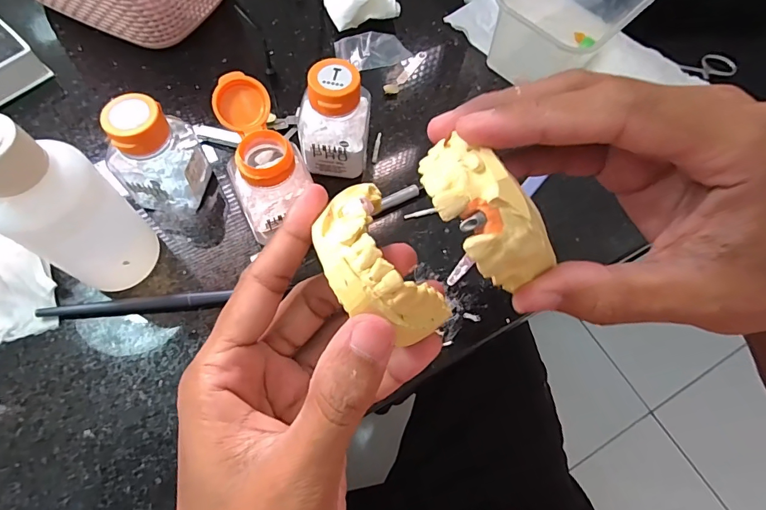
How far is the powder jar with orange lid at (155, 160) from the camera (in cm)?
24.9
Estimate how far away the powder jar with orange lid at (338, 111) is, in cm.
26.5
